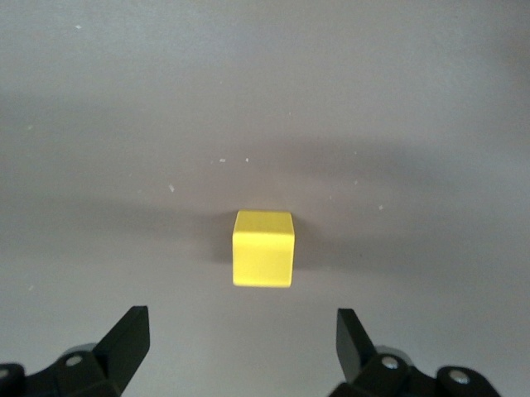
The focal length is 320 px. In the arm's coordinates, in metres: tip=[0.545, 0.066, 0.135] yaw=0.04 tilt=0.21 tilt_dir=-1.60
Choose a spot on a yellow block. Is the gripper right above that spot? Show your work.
Yellow block: at (263, 233)
Where the gripper would land: (254, 232)
Error right in the picture ≈ 0.008 m
Error up in the picture ≈ 0.000 m
Picture right, in the arm's axes = (cos(yaw), sin(yaw)) = (cos(0.04), sin(0.04)) = (0.999, 0.040)
Picture up, in the arm's axes = (-sin(yaw), cos(yaw)) = (-0.040, 0.999)
Move = error right · picture right + error up · picture up = 0.008 · (0.999, 0.040) + 0.000 · (-0.040, 0.999) = (0.008, 0.000) m
New position = tip + move = (0.545, 0.066) + (0.008, 0.000) = (0.553, 0.066) m
Distance to move = √(0.008² + 0.000²) = 0.008 m
Lined up (within 0.02 m)? 0.008 < 0.02, so yes
